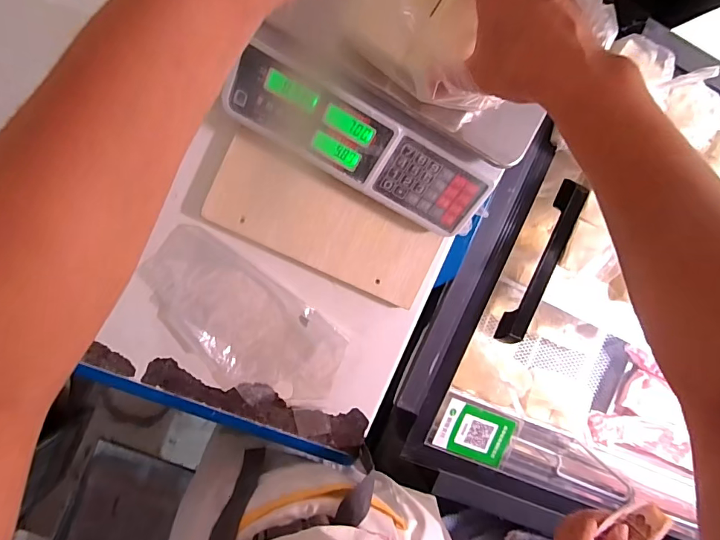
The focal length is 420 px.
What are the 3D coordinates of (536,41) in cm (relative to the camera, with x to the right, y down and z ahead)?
(12.7, -16.5, 30.5)

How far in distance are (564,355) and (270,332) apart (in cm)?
87.5

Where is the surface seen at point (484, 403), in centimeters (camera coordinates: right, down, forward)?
(29.4, 31.5, 100.1)

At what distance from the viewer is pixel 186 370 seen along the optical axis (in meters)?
0.56

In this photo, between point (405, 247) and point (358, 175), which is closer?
point (358, 175)

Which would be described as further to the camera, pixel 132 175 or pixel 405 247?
pixel 405 247

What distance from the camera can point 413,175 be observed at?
0.51m

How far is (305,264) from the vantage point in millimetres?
551

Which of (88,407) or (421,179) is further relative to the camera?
(88,407)

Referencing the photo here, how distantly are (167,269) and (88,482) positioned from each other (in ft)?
2.60

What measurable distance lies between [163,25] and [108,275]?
125mm

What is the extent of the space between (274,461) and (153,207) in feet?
1.73

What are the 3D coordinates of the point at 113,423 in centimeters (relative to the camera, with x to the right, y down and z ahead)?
(-80.3, 50.0, 138.0)

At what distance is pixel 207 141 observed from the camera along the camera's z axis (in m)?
0.53

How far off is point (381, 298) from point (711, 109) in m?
0.56

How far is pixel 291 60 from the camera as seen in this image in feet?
1.44

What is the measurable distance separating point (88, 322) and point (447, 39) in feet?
1.22

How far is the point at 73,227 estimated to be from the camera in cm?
18.7

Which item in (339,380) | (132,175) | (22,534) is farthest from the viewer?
(22,534)

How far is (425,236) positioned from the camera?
57.7cm

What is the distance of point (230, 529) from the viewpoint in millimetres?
479

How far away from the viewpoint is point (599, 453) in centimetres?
105.7

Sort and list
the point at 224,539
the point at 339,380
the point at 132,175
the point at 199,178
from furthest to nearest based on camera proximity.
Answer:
the point at 339,380
the point at 199,178
the point at 224,539
the point at 132,175
